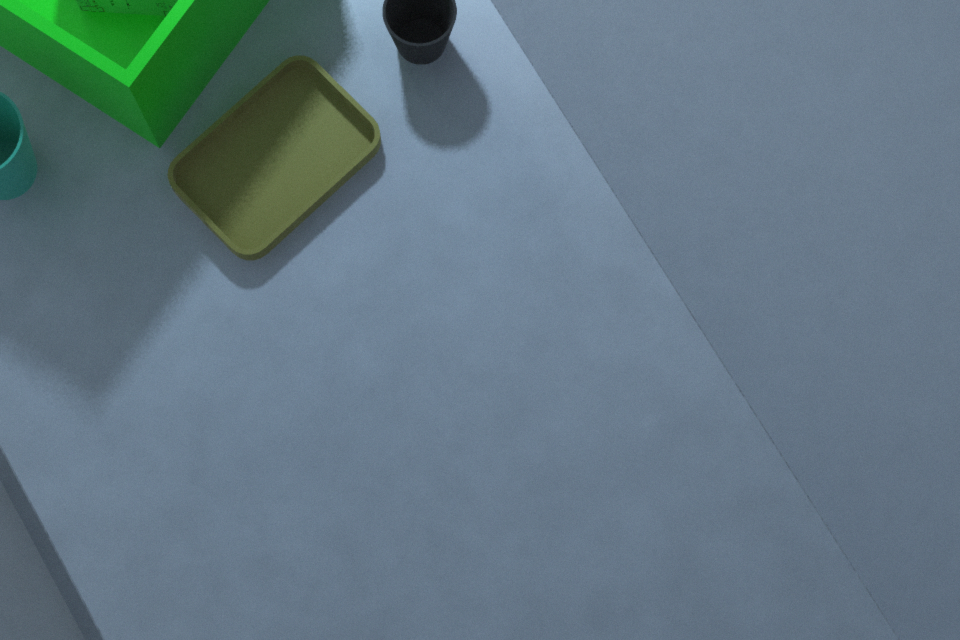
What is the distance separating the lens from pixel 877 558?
261.5 centimetres

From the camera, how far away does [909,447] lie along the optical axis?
2.655 metres

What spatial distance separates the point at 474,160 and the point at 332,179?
0.473 feet

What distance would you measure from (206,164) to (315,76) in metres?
0.143

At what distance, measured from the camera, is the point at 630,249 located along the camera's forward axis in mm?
1742

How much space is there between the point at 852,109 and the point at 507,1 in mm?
579

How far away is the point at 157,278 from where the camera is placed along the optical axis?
172.9cm

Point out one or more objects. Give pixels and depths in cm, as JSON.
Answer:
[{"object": "tray", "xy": [274, 157], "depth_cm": 175.7}]

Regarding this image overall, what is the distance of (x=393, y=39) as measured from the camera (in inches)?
68.22

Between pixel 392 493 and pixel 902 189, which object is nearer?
pixel 392 493

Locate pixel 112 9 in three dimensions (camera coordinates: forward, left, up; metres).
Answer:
(1.783, 0.375, 0.317)

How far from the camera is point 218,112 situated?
5.810 feet

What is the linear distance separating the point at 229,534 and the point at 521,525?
0.918 feet

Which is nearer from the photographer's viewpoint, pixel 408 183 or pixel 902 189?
pixel 408 183

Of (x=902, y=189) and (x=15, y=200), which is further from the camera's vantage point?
(x=902, y=189)

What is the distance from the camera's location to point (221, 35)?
5.686 ft

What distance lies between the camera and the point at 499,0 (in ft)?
9.248

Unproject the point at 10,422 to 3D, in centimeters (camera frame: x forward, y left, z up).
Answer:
(169.4, 45.6, -9.9)
